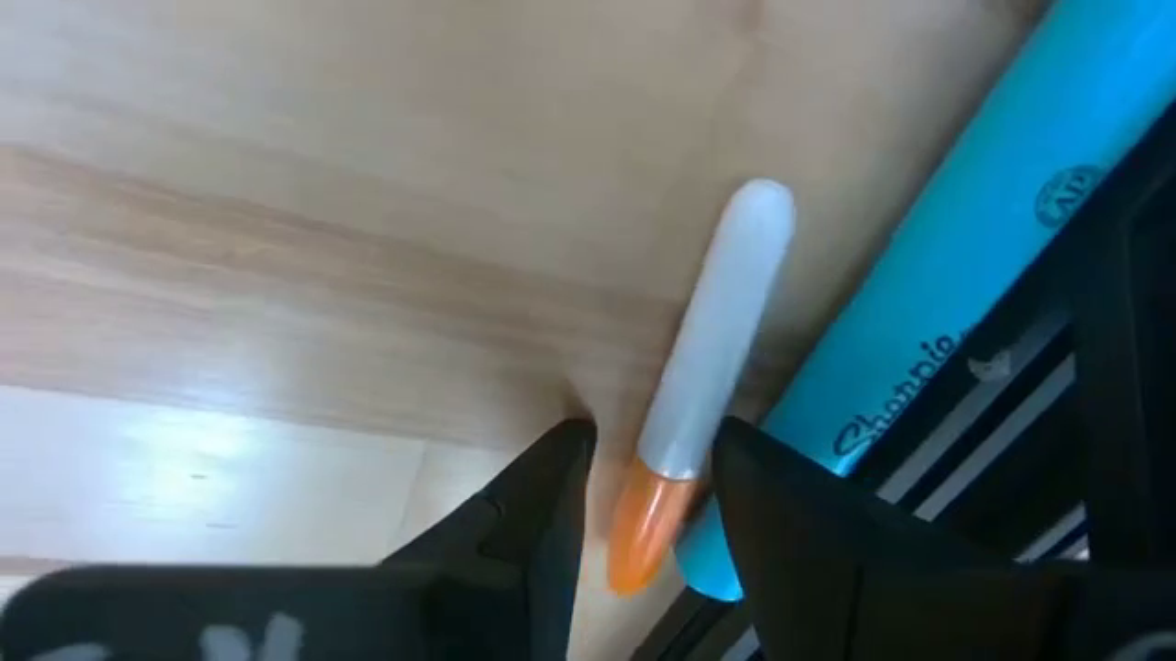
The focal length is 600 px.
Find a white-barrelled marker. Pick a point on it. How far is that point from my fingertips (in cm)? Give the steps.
Where the fingertips would meet: pixel (649, 435), depth ≈ 10.9 cm
White-barrelled marker: pixel (708, 375), depth ≈ 9.4 cm
Forward = object depth − fingertip depth = 9.4 − 10.9 = -1.5 cm
Right of the fingertips ≈ 0.8 cm
Down from the fingertips ≈ -1.2 cm
Total distance = √(forward² + right² + down²) = √((-1.5)² + 0.8² + (-1.2)²) = 2.1 cm
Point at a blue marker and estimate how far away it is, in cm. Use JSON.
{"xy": [919, 314], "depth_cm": 8.4}
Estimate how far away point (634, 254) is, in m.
0.085
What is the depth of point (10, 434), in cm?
8.3
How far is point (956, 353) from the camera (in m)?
0.093
